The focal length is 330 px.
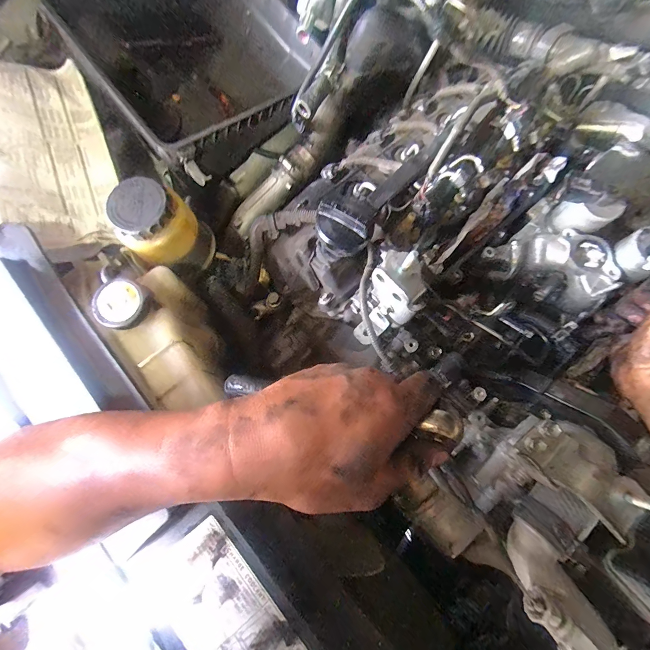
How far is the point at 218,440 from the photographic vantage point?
19.4 cm

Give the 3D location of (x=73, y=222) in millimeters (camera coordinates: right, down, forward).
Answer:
(-336, -136, 442)

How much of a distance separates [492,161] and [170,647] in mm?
699

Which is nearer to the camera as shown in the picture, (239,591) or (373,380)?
(373,380)

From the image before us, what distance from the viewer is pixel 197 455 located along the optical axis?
0.627 ft

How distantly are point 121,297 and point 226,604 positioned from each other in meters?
0.277

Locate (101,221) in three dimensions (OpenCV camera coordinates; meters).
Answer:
(-0.311, -0.144, 0.460)

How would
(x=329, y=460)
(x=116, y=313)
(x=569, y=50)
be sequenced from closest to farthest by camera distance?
(x=329, y=460), (x=116, y=313), (x=569, y=50)

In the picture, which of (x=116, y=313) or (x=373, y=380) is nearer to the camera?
(x=373, y=380)

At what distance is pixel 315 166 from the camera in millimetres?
547

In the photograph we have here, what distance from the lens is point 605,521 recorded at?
268 mm

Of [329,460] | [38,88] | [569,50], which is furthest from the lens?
[38,88]

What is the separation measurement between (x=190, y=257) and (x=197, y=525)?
0.955ft

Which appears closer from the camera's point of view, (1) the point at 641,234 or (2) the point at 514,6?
(1) the point at 641,234

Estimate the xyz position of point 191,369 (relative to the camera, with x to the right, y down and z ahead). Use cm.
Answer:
(-13.2, 4.4, 32.7)

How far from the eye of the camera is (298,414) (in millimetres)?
200

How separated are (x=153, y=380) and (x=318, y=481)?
0.207 m

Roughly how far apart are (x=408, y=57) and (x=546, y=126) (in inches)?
9.67

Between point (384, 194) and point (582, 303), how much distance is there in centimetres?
27.6

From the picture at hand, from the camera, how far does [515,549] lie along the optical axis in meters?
0.299

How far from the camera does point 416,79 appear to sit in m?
0.517

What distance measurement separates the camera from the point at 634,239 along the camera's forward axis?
37.2 cm

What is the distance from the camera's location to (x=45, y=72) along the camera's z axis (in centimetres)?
49.7
